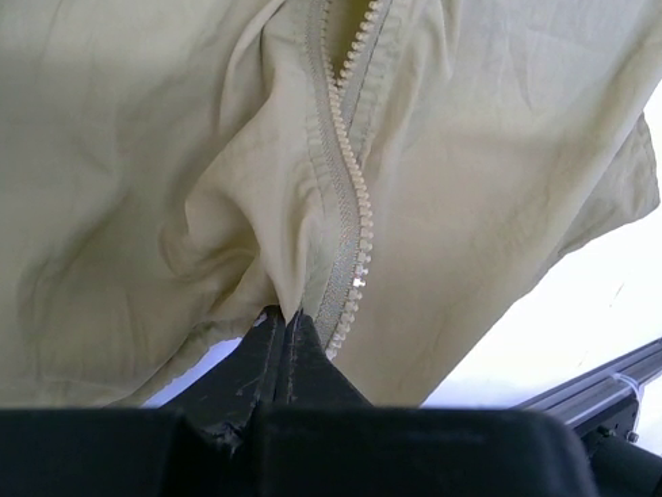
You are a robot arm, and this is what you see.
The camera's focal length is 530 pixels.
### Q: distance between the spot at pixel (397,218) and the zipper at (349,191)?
2.7 inches

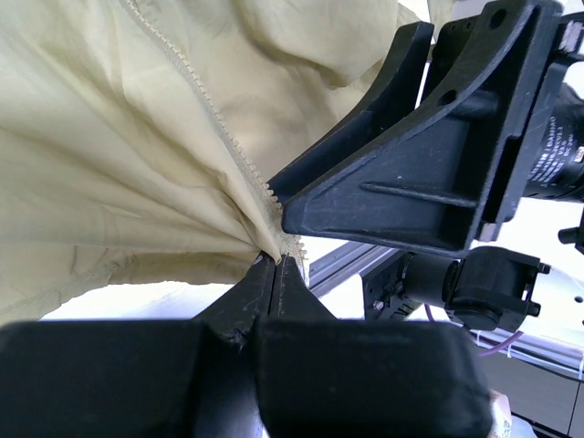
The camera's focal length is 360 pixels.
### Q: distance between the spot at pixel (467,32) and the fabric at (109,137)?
6.5 inches

